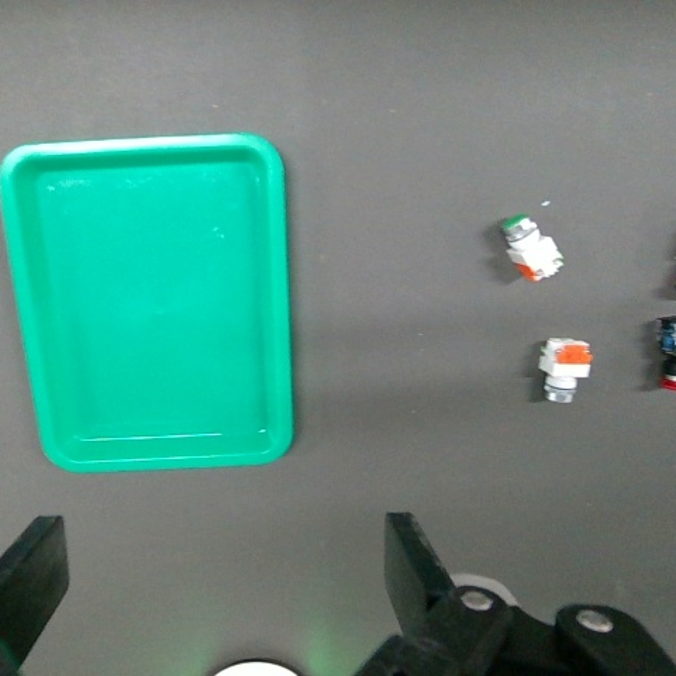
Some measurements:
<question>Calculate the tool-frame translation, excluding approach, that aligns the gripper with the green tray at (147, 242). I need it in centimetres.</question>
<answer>Left 10.4cm, up 12.9cm</answer>
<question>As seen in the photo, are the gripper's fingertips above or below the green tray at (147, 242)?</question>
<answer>Below</answer>
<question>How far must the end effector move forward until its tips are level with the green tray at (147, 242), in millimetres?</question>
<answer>391mm</answer>
